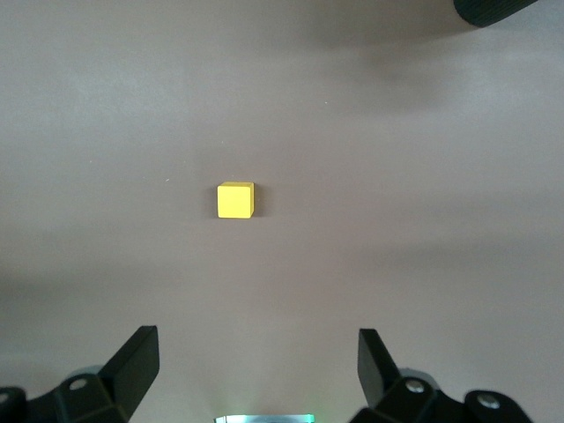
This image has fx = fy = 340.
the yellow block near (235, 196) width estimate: 0.053 m
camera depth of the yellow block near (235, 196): 0.513 m
